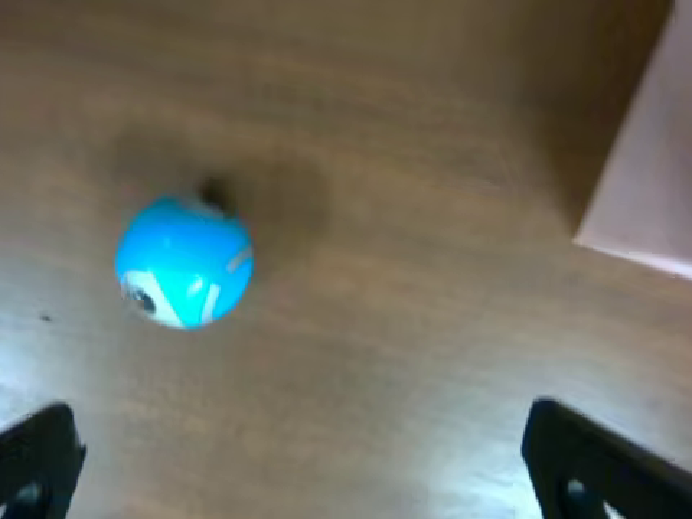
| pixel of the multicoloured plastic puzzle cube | not found |
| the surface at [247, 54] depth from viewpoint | 0.230 m |
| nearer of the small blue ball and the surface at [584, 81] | the small blue ball |
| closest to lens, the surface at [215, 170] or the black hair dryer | not in the image |
